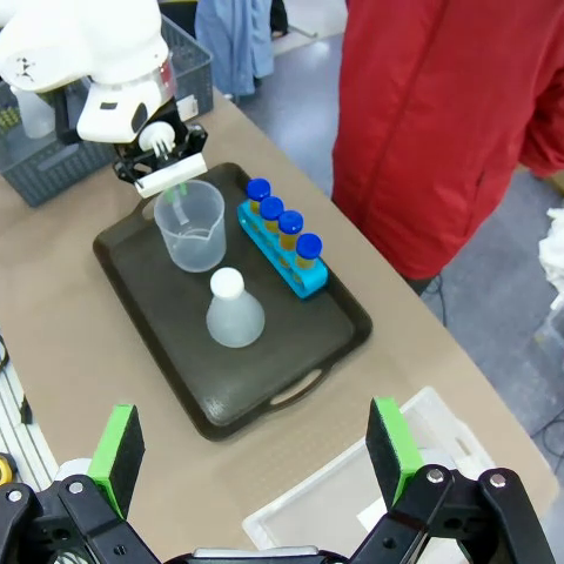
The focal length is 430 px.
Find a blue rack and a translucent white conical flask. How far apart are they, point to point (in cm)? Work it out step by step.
Blue rack: at (307, 281), depth ≈ 58.9 cm
Translucent white conical flask: at (236, 311), depth ≈ 54.0 cm
Difference in the image plane ≈ 10.4 cm
Depth difference = 58.9 - 54.0 = 4.9 cm
Total distance = √(difference in the image plane² + depth difference²) = √(10.4² + 4.9²) = 11.5 cm
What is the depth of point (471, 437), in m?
0.466
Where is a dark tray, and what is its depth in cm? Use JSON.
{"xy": [226, 388], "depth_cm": 58.5}
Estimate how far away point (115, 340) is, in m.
0.630
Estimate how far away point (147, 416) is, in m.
0.578
